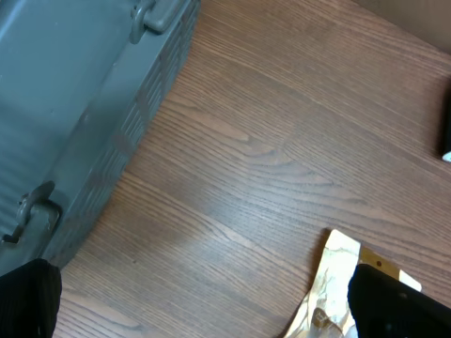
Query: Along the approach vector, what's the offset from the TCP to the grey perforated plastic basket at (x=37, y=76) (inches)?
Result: 13.2 in.
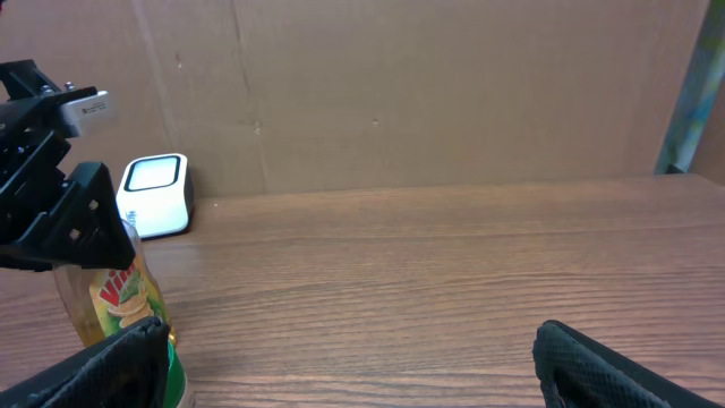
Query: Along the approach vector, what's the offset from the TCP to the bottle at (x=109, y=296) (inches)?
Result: 5.2 in.
